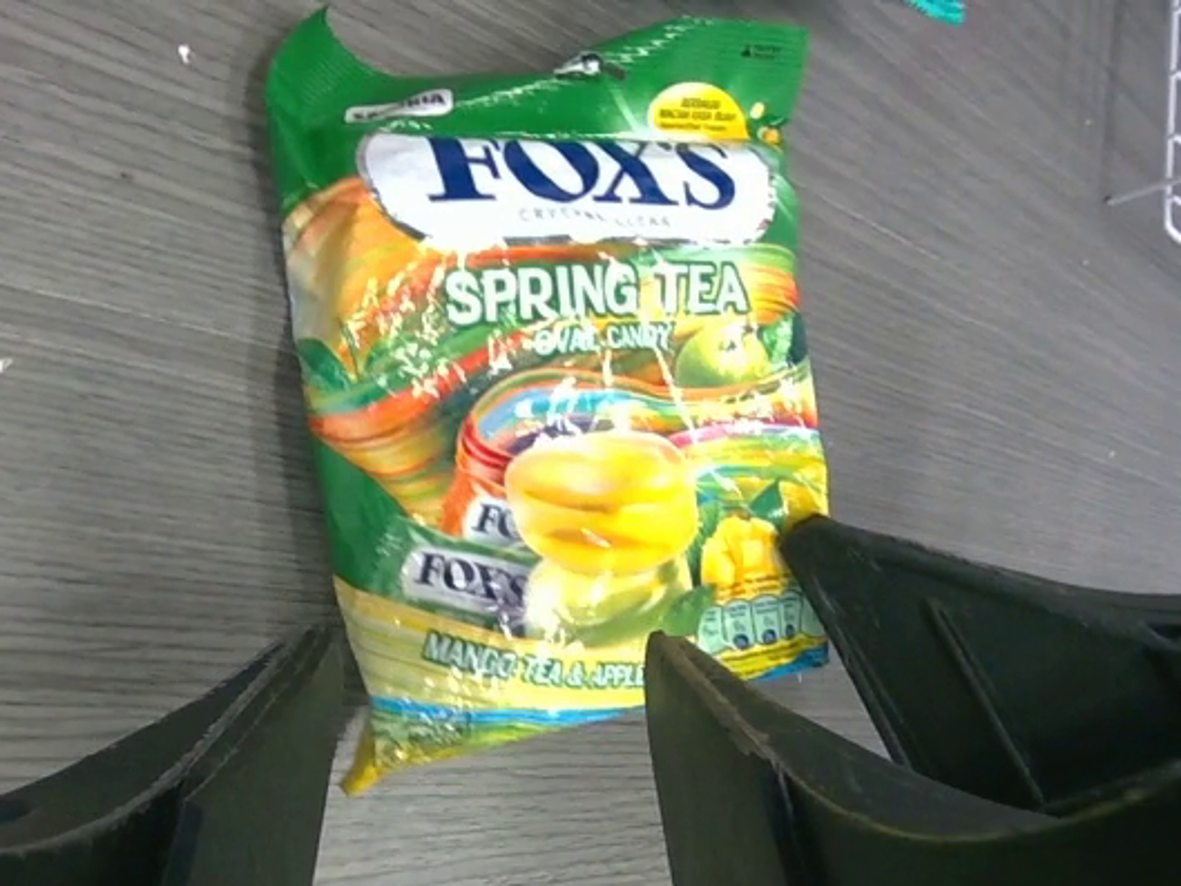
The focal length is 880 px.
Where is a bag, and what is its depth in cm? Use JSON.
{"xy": [548, 329], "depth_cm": 18.2}
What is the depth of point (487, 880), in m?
0.215
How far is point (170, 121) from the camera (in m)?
0.170
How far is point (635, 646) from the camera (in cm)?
19.6
